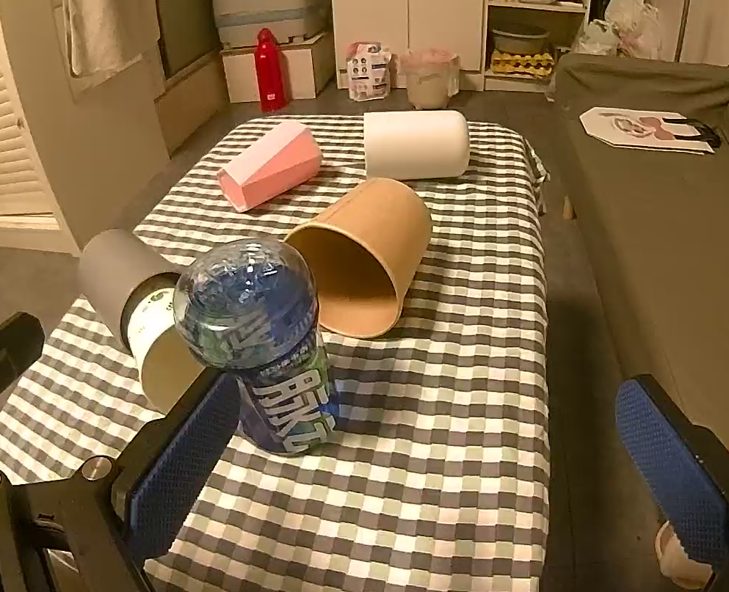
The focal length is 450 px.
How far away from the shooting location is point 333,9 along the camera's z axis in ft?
5.818

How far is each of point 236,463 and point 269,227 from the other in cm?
23.2

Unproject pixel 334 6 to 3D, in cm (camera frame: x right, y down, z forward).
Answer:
(-18.0, -130.4, 176.2)

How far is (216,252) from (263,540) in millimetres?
152

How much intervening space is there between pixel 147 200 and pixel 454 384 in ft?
4.970

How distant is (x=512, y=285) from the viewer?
333 millimetres

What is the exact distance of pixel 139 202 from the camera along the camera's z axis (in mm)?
1472

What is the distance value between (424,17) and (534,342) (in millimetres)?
1916

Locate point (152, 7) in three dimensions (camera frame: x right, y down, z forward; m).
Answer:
(-0.831, -1.009, 1.287)

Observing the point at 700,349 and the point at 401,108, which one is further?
the point at 401,108

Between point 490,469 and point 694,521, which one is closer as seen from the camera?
point 694,521

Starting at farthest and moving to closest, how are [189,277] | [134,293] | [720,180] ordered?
1. [720,180]
2. [134,293]
3. [189,277]

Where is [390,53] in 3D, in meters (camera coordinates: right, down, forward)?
(0.092, -1.097, 1.855)

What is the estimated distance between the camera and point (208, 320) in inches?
7.48

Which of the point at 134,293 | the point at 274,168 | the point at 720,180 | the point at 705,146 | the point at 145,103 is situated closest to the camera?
the point at 134,293

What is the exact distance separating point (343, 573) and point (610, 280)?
67.3 cm

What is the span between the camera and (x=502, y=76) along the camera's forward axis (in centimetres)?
186.5

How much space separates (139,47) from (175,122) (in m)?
0.444

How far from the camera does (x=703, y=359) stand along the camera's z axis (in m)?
0.477

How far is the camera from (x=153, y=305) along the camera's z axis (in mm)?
264

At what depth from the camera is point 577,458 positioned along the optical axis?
27.37 inches

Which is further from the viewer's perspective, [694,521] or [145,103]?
[145,103]

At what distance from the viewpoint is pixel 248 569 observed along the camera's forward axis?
0.203m
